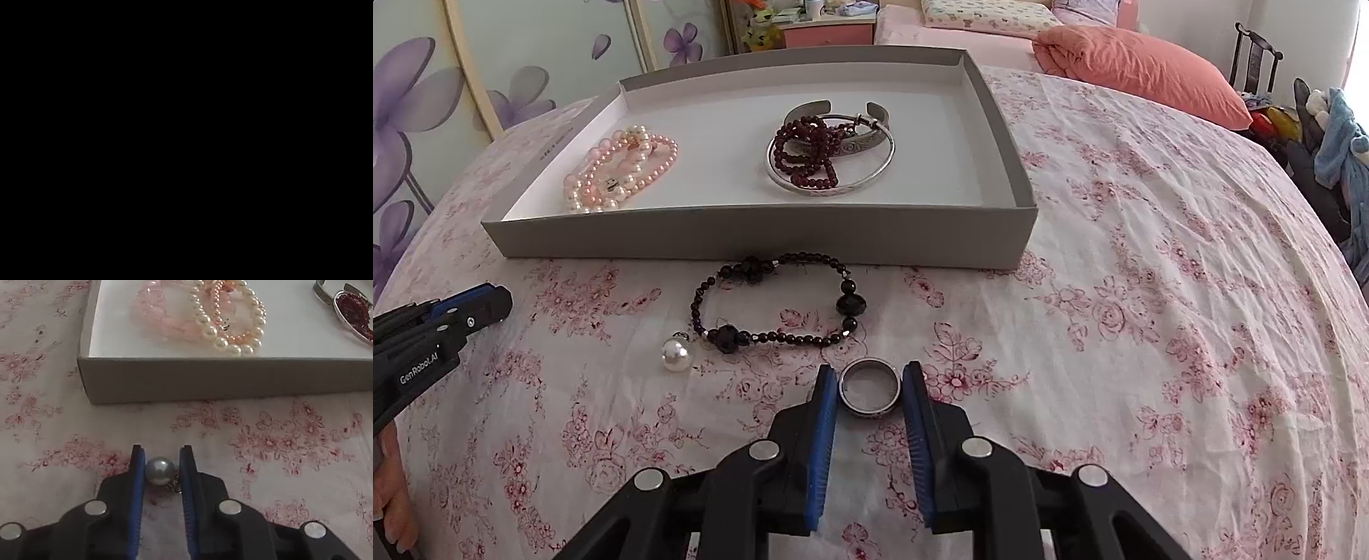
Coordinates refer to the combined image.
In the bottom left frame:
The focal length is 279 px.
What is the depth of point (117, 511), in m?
0.075
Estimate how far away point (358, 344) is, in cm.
18.9
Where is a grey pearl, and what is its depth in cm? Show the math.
Position in the image: (160, 471)
Edge pixels: (159, 486), (167, 458)
Span in the image = sqrt((167 - 159)**2 + (486 - 458)**2) = 29 px
Actual span ~ 1.3 cm
Depth = focal length * actual span / span in the image = 279 * 1.3 / 29 = 12.5 cm
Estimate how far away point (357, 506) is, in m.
0.110
